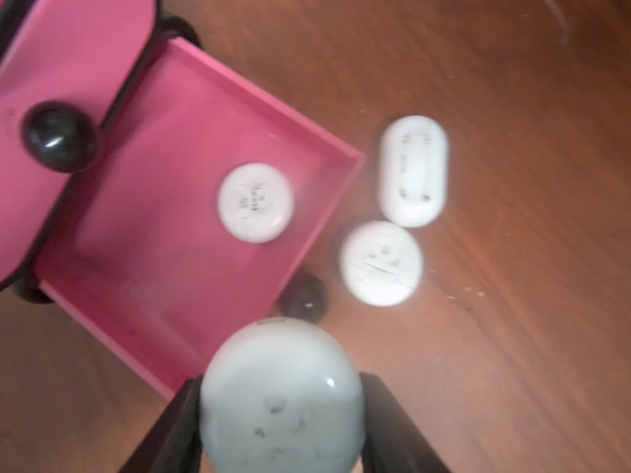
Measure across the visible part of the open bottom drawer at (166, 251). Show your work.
Physical size: about 18.0 cm
Opposite edges: (106, 345), (268, 94)
Apparent size = sqrt((268 - 106)^2 + (345 - 94)^2) = 299 px
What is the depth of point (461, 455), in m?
0.18
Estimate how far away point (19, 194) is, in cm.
15.0
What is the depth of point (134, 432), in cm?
21.2
